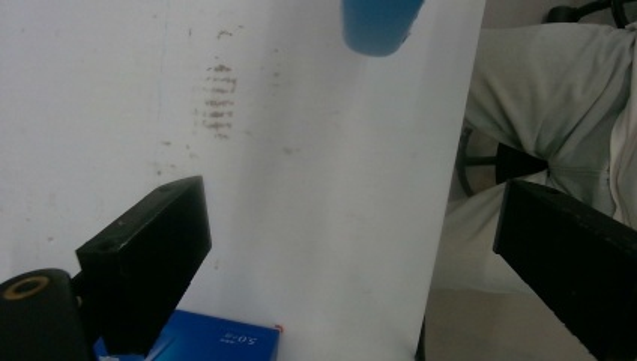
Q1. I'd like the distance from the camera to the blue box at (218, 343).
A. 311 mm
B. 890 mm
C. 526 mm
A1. A. 311 mm

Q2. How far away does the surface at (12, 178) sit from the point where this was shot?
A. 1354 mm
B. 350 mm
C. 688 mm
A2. B. 350 mm

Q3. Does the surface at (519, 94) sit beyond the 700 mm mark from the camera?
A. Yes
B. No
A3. B. No

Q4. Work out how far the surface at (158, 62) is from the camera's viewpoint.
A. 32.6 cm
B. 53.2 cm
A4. A. 32.6 cm

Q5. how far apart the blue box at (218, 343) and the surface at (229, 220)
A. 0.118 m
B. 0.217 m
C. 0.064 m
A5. A. 0.118 m

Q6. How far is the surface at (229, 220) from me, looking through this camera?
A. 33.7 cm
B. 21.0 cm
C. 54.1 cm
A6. A. 33.7 cm

